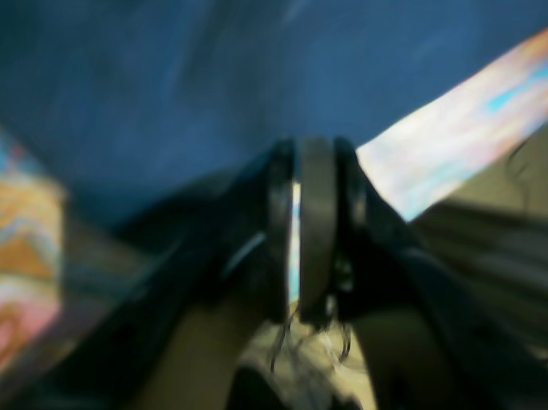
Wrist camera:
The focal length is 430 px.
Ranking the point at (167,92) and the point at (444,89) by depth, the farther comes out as the point at (444,89).
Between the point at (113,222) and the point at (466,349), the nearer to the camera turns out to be the point at (466,349).
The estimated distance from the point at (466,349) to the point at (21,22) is 13.8 cm.
